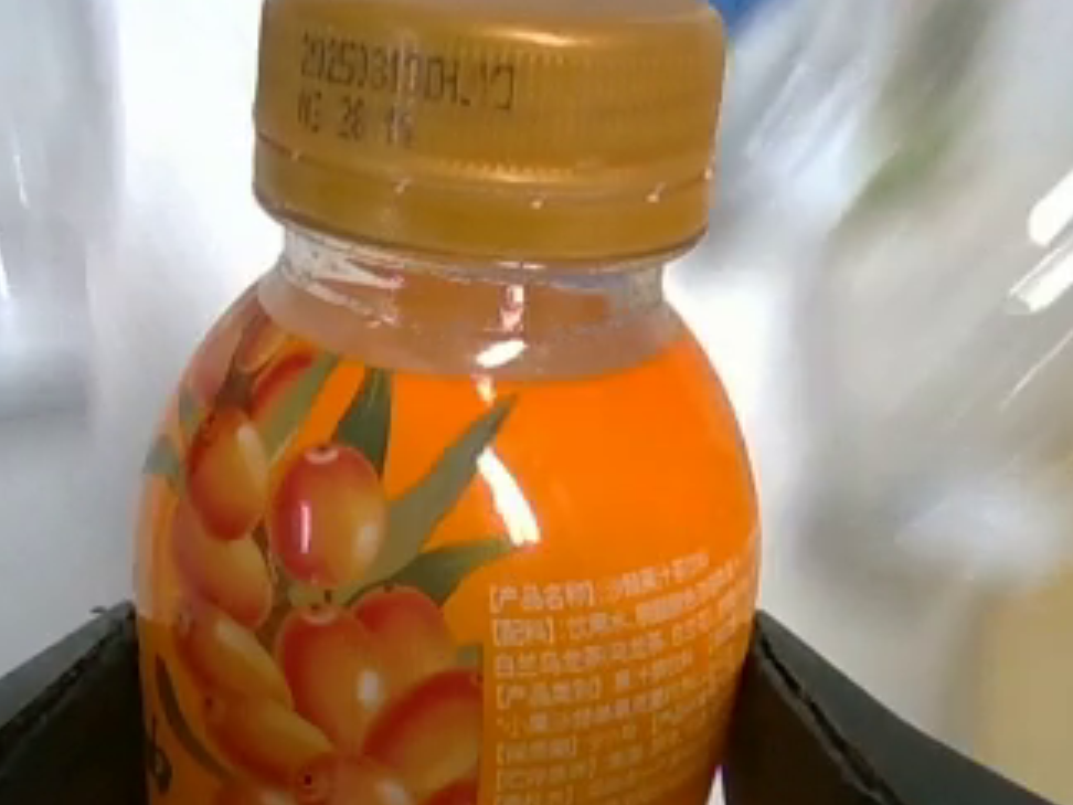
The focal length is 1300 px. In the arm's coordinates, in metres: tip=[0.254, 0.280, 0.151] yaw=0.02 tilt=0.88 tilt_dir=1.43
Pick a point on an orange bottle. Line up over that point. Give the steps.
Orange bottle: at (448, 674)
Going straight down, the gripper lands at: (442, 637)
Gap right in the picture ≈ -0.006 m
Gap up in the picture ≈ 0.004 m
Picture right, in the arm's axes = (cos(yaw), sin(yaw)) = (cos(0.02), sin(0.02)) = (1.000, 0.020)
Picture up, in the arm's axes = (-sin(yaw), cos(yaw)) = (-0.020, 1.000)
Move = gap right × picture right + gap up × picture up = -0.006 × (1.000, 0.020) + 0.004 × (-0.020, 1.000) = (-0.006, 0.004) m
New position = tip + move = (0.254, 0.280) + (-0.006, 0.004) = (0.248, 0.284) m
Length of the move = √((-0.006)² + 0.004²) = 0.007 m
Lined up already (within 0.02 m)? 0.007 < 0.02, so yes
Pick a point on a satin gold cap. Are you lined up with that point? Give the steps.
Satin gold cap: at (491, 94)
Going straight down, the gripper lands at: (442, 637)
Gap right in the picture ≈ -0.005 m (measured parallel to the ground, though from here the point appears right of the landing spot)
Gap up in the picture ≈ 0.046 m
Picture right, in the arm's axes = (cos(yaw), sin(yaw)) = (cos(0.02), sin(0.02)) = (1.000, 0.020)
Picture up, in the arm's axes = (-sin(yaw), cos(yaw)) = (-0.020, 1.000)
Move = gap right × picture right + gap up × picture up = -0.005 × (1.000, 0.020) + 0.046 × (-0.020, 1.000) = (-0.006, 0.046) m
New position = tip + move = (0.254, 0.280) + (-0.006, 0.046) = (0.248, 0.326) m
Length of the move = √((-0.006)² + 0.046²) = 0.046 m
Lined up (within 0.02 m)? 0.046 ≥ 0.02, so no
